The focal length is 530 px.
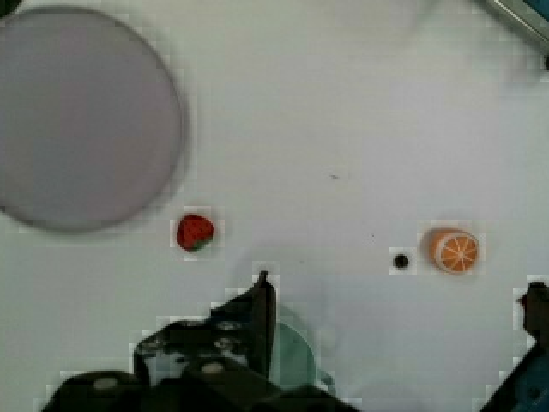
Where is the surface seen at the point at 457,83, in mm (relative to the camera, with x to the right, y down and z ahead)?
(197, -132, 564)

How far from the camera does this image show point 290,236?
56.9 centimetres

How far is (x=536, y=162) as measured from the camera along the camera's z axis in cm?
56.8

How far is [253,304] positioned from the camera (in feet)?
0.44

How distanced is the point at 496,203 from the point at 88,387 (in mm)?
546

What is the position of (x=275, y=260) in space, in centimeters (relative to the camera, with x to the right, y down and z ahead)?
(0.1, 5.7, 56.2)

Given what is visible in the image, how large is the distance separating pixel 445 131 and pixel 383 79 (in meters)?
0.09

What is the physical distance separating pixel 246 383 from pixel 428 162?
0.51 meters

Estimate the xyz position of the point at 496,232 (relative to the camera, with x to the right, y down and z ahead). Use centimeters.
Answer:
(24.1, 2.9, 56.6)

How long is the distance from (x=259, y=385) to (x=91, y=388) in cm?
3.0

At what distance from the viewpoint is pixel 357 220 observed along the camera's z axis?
1.856 ft

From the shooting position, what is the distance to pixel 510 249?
0.56 m

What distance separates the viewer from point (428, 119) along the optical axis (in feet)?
1.85

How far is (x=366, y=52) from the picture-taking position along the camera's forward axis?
1.863 feet

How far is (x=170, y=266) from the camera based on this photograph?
567 millimetres

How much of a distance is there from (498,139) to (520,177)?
48 mm

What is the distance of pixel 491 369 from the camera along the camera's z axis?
55.3 centimetres

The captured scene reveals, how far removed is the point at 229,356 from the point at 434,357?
19.61 inches

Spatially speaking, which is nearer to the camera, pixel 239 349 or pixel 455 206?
pixel 239 349
